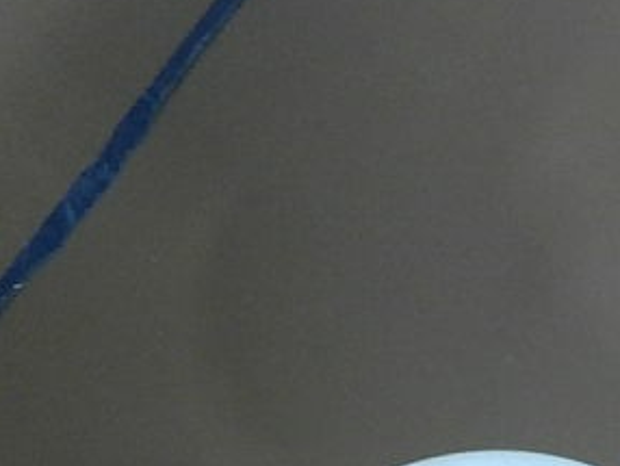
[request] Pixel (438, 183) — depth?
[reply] 316 millimetres
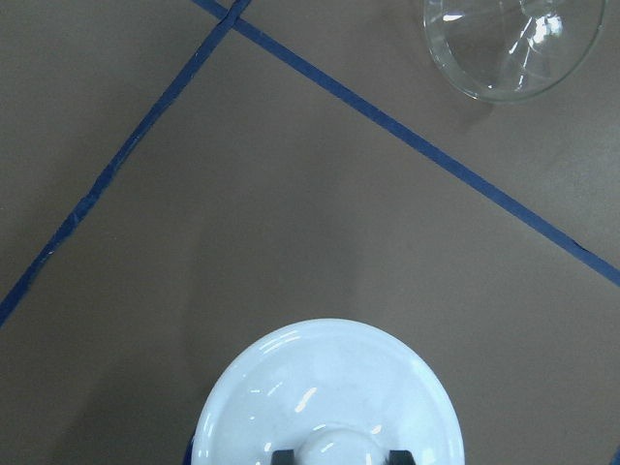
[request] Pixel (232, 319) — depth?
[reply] 302 millimetres
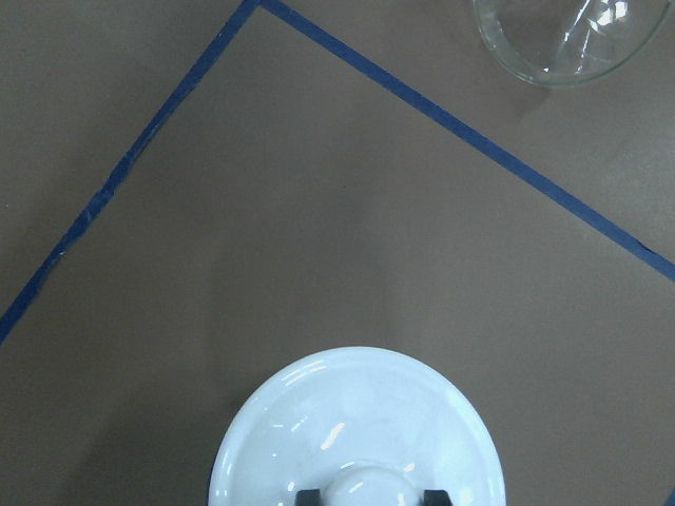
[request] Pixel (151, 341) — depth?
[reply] 296 millimetres
